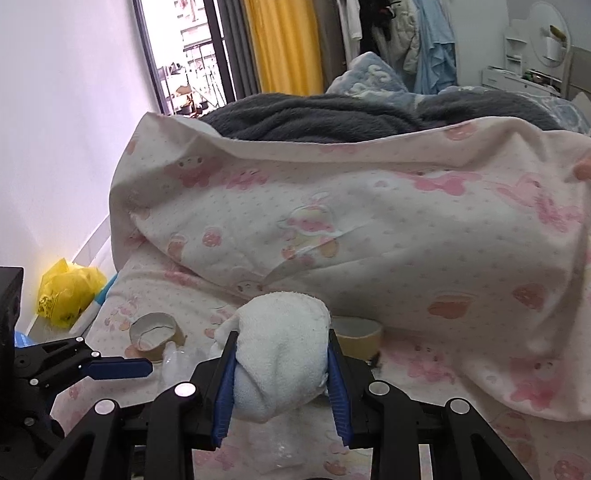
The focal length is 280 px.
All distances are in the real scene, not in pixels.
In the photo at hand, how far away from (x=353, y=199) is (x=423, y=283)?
7.9 cm

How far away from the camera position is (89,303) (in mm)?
860

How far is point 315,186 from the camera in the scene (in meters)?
0.228

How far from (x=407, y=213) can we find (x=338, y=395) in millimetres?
129

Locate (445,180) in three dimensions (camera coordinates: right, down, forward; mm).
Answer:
(108, -45, 176)

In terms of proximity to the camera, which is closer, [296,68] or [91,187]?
[91,187]

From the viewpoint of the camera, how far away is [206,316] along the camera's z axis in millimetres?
256

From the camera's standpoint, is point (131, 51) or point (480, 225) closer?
point (480, 225)

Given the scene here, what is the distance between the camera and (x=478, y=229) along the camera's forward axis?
0.463ft

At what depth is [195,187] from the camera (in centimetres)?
32.8

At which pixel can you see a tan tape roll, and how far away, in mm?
[357, 333], 185 mm

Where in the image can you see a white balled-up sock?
[283, 356]

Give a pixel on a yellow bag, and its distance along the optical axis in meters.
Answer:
[67, 293], 0.790 meters

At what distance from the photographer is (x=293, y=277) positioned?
21.7 cm

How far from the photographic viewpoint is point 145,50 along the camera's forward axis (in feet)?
5.401

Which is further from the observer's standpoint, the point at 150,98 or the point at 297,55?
the point at 150,98

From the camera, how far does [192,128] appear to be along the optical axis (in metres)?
0.295

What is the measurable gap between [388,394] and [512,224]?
131 millimetres

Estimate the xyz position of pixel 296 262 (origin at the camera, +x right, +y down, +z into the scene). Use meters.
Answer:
(0.001, 0.017, 0.212)

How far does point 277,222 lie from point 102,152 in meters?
1.656
